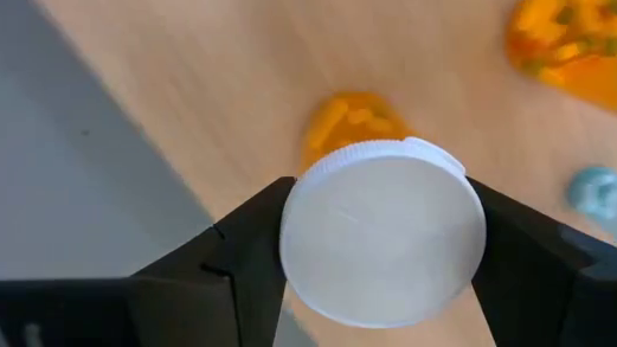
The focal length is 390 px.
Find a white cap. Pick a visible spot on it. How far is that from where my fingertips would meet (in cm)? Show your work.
Where the fingertips would meet: pixel (383, 199), depth ≈ 10.9 cm
White cap: pixel (384, 232), depth ≈ 7.9 cm
Ahead = object depth − fingertip depth = 7.9 − 10.9 = -3.0 cm
Right of the fingertips ≈ -0.3 cm
Down from the fingertips ≈ 0.2 cm
Straight-line distance = √(ahead² + right² + down²) = √((-3.0)² + (-0.3)² + 0.2²) = 3.0 cm
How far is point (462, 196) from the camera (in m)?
0.078
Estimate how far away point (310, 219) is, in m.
0.078
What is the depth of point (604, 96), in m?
0.113
